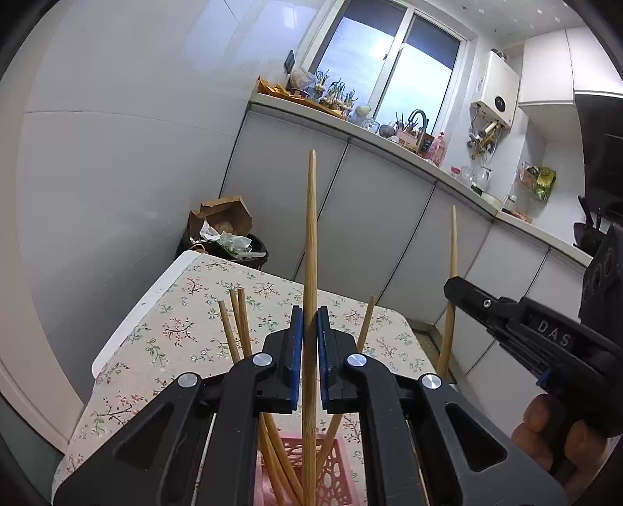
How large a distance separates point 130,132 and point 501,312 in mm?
489

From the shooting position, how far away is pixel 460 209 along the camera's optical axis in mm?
911

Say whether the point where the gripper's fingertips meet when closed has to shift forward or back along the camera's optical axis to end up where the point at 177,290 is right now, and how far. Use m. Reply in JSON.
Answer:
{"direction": "forward", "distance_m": 0.246}

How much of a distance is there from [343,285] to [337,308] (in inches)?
20.46

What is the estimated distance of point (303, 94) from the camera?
3.942 feet

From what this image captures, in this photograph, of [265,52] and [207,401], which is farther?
[265,52]

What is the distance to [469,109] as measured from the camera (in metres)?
1.17

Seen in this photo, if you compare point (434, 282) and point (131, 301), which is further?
point (434, 282)

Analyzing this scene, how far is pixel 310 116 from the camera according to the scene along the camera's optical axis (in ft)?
2.49

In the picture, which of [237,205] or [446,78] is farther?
[446,78]

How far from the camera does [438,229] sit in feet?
3.10

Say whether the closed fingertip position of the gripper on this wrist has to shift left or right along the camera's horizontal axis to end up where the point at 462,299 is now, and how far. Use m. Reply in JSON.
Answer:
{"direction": "right", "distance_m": 0.103}

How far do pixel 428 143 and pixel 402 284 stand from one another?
3.126ft

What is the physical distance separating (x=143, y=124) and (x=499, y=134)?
197.9 centimetres

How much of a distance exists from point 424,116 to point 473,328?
1.13m

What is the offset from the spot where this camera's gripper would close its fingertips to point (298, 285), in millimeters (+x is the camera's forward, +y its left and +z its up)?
(429, 30, -37)

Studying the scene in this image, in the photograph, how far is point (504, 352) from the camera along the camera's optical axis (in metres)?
0.65

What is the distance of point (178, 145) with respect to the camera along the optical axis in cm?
44.4

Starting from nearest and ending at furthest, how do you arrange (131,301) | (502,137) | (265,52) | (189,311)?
(189,311), (131,301), (265,52), (502,137)

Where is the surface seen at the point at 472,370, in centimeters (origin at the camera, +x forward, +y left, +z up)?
(77.6, -69.7, -49.9)

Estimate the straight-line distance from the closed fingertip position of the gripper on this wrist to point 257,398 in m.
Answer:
0.07

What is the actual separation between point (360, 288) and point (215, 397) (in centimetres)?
102.4

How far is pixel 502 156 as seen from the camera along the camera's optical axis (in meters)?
1.17

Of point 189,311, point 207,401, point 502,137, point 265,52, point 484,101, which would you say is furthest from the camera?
point 502,137

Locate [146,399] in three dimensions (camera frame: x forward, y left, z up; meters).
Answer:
(0.189, 0.190, -0.166)

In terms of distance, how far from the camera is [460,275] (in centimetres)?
103.5

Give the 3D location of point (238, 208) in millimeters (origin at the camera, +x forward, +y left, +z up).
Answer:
(771, 247, 157)
